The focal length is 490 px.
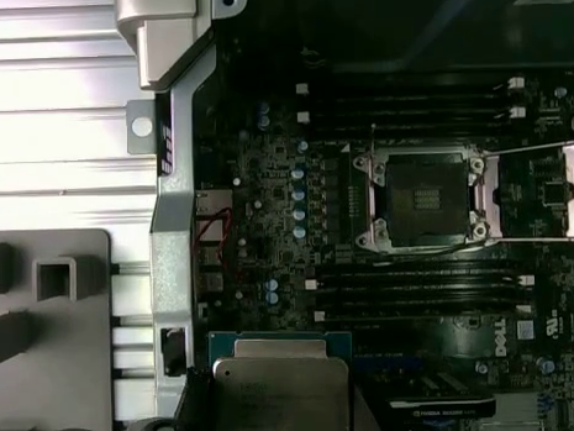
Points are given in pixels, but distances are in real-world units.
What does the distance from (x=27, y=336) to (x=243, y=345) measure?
269mm

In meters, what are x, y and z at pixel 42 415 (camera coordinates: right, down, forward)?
(-0.182, 0.149, 0.347)

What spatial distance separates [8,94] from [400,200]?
12.01 inches

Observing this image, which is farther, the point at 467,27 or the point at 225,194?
the point at 225,194

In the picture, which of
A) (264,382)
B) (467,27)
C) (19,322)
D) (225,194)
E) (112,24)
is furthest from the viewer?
(112,24)

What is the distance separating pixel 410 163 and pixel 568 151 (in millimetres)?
95

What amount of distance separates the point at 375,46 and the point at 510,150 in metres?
0.13

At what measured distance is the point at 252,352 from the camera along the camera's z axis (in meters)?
0.15

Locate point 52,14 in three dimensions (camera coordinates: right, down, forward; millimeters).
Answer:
(-180, -155, 364)

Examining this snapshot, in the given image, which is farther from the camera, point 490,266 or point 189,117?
point 490,266

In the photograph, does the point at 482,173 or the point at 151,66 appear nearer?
the point at 151,66

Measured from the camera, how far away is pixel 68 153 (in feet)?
1.18

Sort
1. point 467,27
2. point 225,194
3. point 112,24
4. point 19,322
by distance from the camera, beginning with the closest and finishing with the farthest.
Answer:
point 467,27
point 225,194
point 19,322
point 112,24

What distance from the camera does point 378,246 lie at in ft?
1.15

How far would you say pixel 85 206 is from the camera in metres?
0.36

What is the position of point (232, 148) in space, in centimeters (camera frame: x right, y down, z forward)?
(-3.9, -4.7, 34.8)

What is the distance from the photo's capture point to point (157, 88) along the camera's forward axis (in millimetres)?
210

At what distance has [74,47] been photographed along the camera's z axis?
364 millimetres

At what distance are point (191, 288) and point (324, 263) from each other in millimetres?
163

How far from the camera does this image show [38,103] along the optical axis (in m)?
0.36

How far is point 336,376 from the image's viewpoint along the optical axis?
15.2cm

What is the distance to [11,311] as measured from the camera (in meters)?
0.35

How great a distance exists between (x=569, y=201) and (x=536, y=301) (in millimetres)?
85
